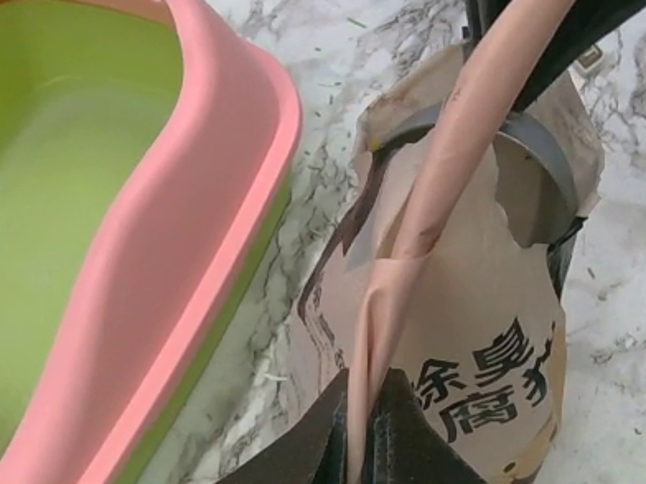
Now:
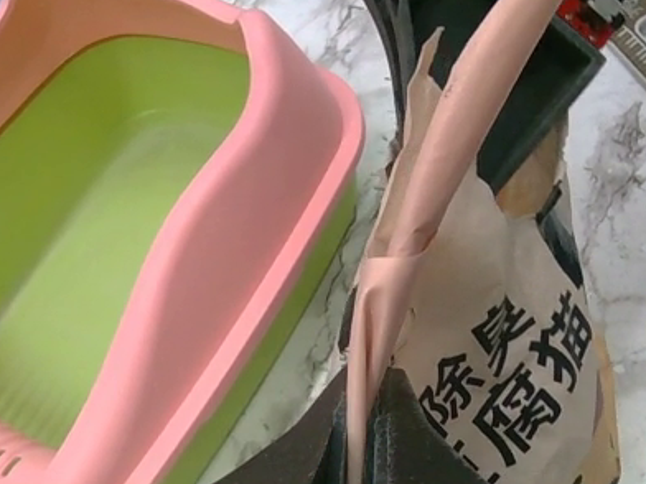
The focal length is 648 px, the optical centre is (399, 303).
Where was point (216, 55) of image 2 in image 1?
[135, 23]
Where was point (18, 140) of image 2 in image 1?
out of view
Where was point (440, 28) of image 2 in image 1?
moved
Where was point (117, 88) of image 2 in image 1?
[22, 53]
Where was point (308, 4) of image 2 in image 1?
out of view
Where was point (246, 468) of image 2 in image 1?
on the gripper
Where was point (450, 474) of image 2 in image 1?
on the gripper
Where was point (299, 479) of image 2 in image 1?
on the gripper
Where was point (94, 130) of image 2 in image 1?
out of view
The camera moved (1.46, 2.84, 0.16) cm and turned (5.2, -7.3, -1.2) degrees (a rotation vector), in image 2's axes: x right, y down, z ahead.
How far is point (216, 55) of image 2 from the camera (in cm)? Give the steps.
In image 1: (135, 23)
Lens distortion: small
Corrected for the turn = (135, 23) rotated by (-5.2, 7.3, 1.2) degrees = (239, 96)
Disparity in y = 96 − 55 = 41 px
Pixels from centre = 96 − 303 = -207 px
Depth = (focal length × move down − pixels from centre × move ahead) ÷ disparity = (648 × 2.84 − (-207) × 0.16) ÷ 41 = (1840.32 − (-33.12)) ÷ 41 = 1873.44 ÷ 41 = 45.7 cm
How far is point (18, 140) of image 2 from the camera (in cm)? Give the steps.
In image 1: out of view, so can't triangulate
Estimated depth ≈ 47.7 cm
